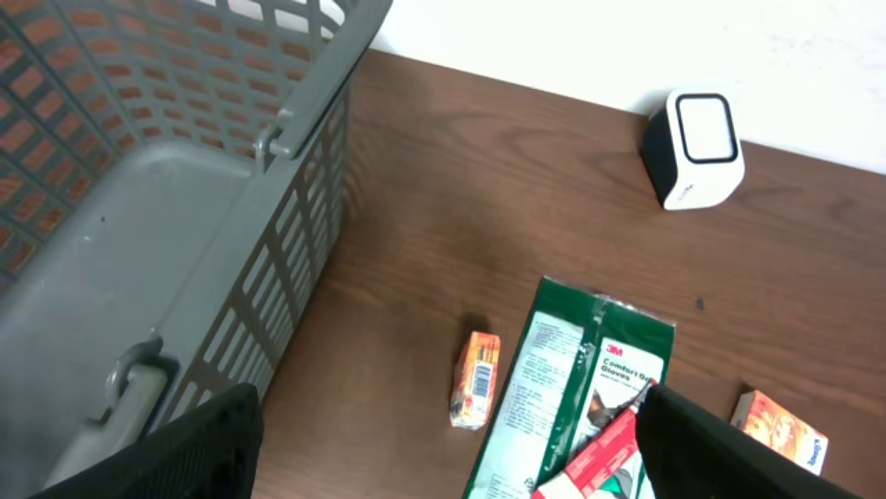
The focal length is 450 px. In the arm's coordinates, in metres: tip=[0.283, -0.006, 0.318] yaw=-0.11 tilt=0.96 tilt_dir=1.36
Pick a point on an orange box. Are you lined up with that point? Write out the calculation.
Orange box: pixel (478, 361)
Going straight down, the gripper lands at: (385, 470)
Error right in the picture ≈ 0.071 m
Error up in the picture ≈ 0.084 m
Picture right, in the arm's axes = (cos(yaw), sin(yaw)) = (cos(-0.11), sin(-0.11)) = (0.994, -0.110)
Picture up, in the arm's axes = (-sin(yaw), cos(yaw)) = (0.110, 0.994)
Move = error right × picture right + error up × picture up = 0.071 × (0.994, -0.110) + 0.084 × (0.110, 0.994) = (0.080, 0.076) m
Target = tip + move = (0.283, -0.006) + (0.080, 0.076) = (0.363, 0.070) m
Distance to move = √(0.080² + 0.076²) = 0.110 m
Lined up (within 0.02 m)? 0.110 ≥ 0.02, so no
